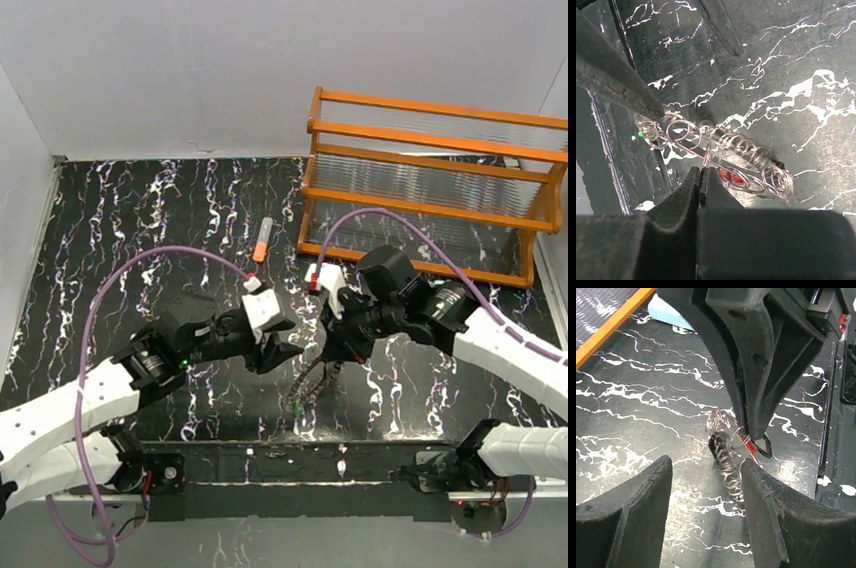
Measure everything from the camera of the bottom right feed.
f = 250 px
- For alignment with the pale blue clip at (668, 314), would you move the gripper left or right?
= left
- From the tips of the fingers, how far forward along the approach axis is the pale blue clip at (668, 314)? Use metres. A rough figure will do. Digits only.
= 0.35
